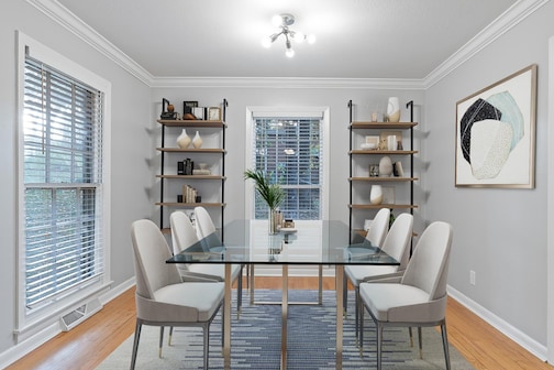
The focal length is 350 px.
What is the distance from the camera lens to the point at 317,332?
275cm

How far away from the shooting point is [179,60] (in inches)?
154

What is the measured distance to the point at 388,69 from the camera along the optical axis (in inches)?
161

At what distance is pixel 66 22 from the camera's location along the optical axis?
289cm

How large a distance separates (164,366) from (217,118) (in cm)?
298

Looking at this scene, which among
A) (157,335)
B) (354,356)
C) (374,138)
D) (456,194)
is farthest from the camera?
(374,138)

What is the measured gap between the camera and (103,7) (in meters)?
2.76

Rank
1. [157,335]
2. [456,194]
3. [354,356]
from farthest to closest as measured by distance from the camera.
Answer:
1. [456,194]
2. [157,335]
3. [354,356]

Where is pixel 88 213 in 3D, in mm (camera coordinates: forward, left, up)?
(3347, 1756, -263)

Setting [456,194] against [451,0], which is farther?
[456,194]

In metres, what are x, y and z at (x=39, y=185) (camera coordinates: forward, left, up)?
(2.64, 1.74, 0.00)

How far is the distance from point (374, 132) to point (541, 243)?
2.48m

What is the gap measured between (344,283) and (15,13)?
309cm

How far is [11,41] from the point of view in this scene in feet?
7.78

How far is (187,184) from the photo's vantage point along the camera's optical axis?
4.62 meters

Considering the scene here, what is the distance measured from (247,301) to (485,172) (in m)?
2.52

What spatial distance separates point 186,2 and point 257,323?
257 centimetres

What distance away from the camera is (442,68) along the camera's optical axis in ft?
12.8

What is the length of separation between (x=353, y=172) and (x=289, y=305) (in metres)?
1.97

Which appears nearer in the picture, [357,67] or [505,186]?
[505,186]

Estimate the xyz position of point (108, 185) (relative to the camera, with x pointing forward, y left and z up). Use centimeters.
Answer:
(354, 166, -1)

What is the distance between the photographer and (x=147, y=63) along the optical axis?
4047mm
